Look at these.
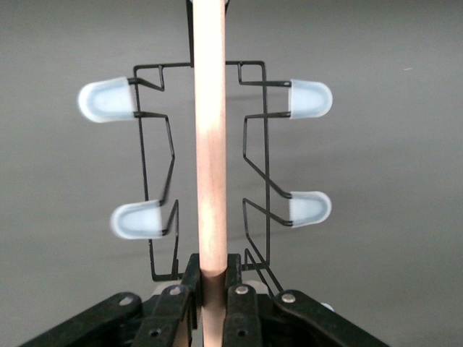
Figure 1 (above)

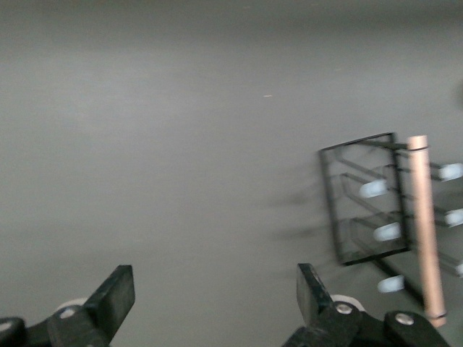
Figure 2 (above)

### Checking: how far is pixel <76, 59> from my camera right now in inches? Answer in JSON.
{"estimate_in": 19}

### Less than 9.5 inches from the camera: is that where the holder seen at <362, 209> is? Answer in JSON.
{"estimate": false}

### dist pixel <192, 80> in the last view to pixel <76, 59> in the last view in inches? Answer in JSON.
{"estimate_in": 8}

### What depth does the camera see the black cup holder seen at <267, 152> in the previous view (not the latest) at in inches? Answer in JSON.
{"estimate_in": 19}

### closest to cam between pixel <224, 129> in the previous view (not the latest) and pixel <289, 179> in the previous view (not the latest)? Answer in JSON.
{"estimate": "pixel <224, 129> in the previous view (not the latest)"}

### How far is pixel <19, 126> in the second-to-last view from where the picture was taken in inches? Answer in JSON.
{"estimate_in": 18}

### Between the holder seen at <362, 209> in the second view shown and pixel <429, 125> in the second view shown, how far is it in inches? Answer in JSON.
{"estimate_in": 8}

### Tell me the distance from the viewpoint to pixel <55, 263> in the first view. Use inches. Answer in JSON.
{"estimate_in": 20}

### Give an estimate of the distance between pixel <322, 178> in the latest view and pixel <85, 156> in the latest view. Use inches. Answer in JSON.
{"estimate_in": 17}

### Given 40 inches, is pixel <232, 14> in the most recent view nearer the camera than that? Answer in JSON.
{"estimate": true}

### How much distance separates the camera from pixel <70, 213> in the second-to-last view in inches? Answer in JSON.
{"estimate_in": 19}

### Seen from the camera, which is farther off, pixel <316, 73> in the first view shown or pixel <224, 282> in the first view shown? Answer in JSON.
{"estimate": "pixel <316, 73> in the first view shown"}

